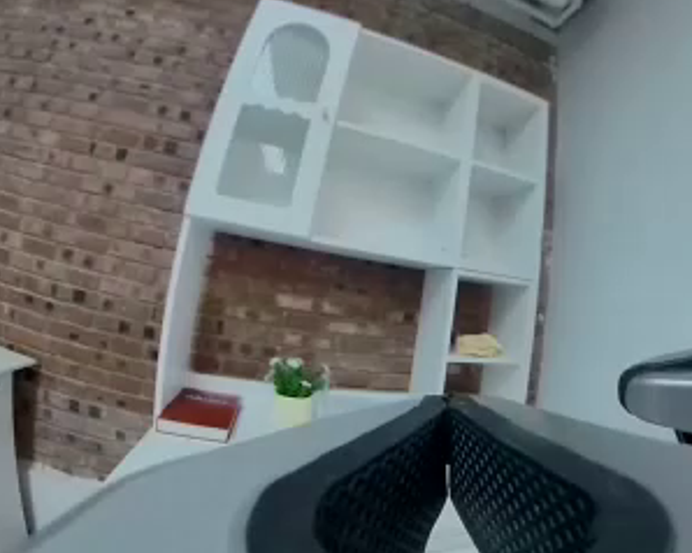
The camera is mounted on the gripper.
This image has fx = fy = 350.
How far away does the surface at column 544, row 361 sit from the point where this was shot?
1296 mm
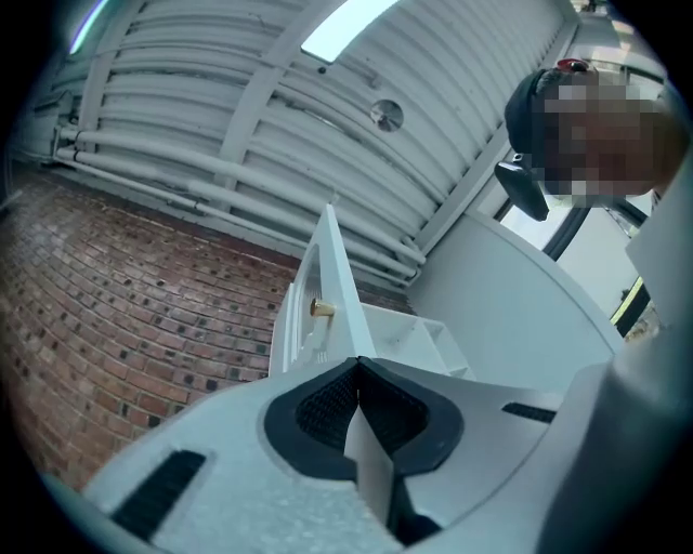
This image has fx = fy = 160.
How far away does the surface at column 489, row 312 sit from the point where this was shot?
969 mm
